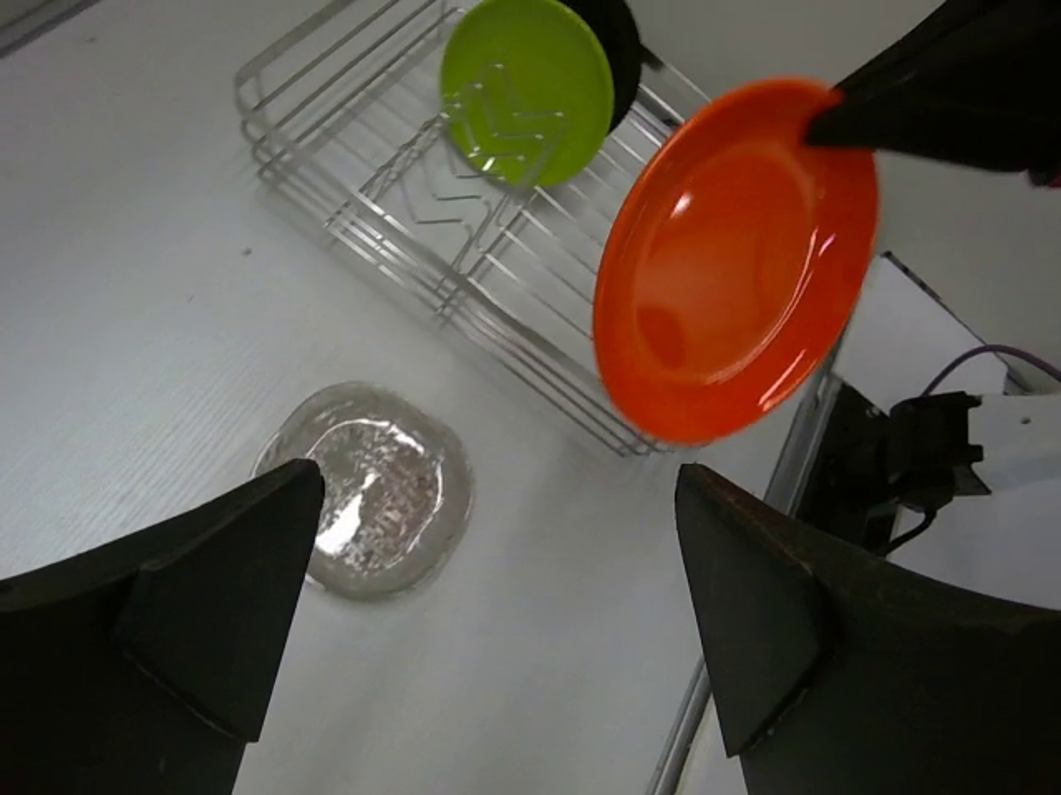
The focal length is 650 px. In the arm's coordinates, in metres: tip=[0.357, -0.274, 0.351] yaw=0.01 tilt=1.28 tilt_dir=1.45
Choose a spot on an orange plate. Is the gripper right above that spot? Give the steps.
Orange plate: pixel (738, 249)
Going straight down, the gripper lands at: (326, 593)
Offset right in the image ≈ 0.126 m
Offset up in the image ≈ 0.124 m
Image right, in the arm's axes = (cos(yaw), sin(yaw)) = (cos(0.01), sin(0.01)) = (1.000, 0.010)
Image up, in the arm's axes = (-sin(yaw), cos(yaw)) = (-0.010, 1.000)
Move = offset right * image right + offset up * image up = 0.126 * (1.000, 0.010) + 0.124 * (-0.010, 1.000) = (0.125, 0.125) m
Goal = tip + move = (0.357, -0.274) + (0.125, 0.125) = (0.482, -0.149) m
Length of the move = sqrt(0.125^2 + 0.125^2) = 0.177 m
Lined up (within 0.02 m)? 0.177 >= 0.02, so no
